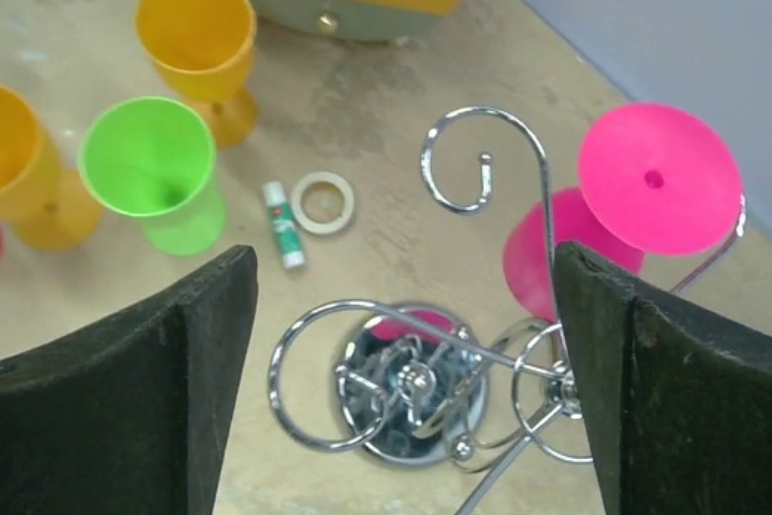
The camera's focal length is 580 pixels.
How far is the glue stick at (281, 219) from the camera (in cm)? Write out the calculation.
Real size ≈ 8.3 cm
Edge pixels: (271, 182), (295, 267)
Apparent size = sqrt((295 - 271)^2 + (267 - 182)^2) = 88 px
Distance = focal length * real size / apparent size = 580 * 8.3 / 88 = 54.7 cm
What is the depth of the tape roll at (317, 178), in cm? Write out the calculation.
Real size ≈ 6.1 cm
Edge pixels: (290, 203), (354, 203)
Apparent size = 354 - 290 = 64 px
Distance = focal length * real size / apparent size = 580 * 6.1 / 64 = 55.3 cm
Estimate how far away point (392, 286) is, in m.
0.56
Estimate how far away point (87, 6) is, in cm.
57.4
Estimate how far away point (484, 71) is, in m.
0.66
